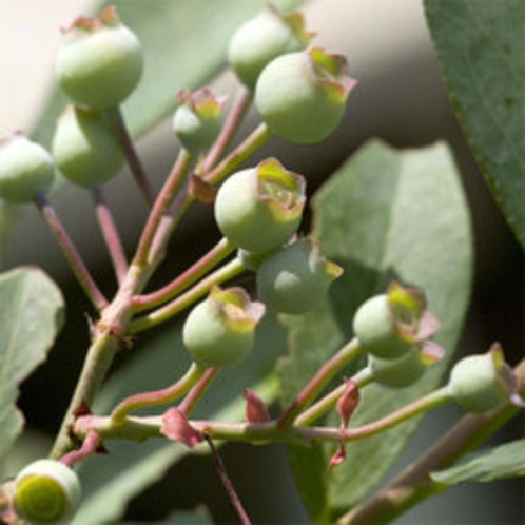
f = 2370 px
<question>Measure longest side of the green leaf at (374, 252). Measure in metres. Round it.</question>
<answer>~0.04 metres.</answer>
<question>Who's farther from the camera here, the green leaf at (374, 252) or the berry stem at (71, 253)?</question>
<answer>The green leaf.</answer>
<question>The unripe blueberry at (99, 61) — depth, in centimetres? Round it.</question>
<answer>~22 centimetres.</answer>
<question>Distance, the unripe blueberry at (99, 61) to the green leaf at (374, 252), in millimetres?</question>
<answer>~53 millimetres.</answer>
